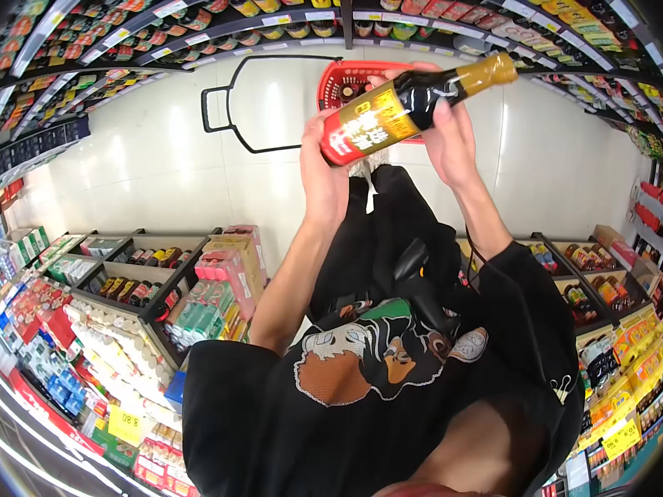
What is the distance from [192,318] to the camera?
3.006 ft

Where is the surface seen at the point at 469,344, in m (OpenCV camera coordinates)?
(0.158, 0.110, 0.244)

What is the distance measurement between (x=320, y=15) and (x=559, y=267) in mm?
1688

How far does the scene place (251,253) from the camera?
4.108ft

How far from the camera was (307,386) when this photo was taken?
218 mm

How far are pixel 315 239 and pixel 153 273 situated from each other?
1.318 meters

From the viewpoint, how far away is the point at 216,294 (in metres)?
1.018

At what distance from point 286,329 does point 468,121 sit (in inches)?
15.34

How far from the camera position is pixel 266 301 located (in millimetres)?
374

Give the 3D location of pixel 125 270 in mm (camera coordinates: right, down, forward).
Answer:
(-1255, 144, 1176)

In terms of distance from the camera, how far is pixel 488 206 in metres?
0.279

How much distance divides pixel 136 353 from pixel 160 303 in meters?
0.259

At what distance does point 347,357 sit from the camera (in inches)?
9.70

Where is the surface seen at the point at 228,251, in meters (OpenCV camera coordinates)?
(-0.504, 0.019, 1.184)

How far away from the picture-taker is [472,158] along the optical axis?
0.239 meters

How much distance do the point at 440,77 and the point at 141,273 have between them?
159.5cm

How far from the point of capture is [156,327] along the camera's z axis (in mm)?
871
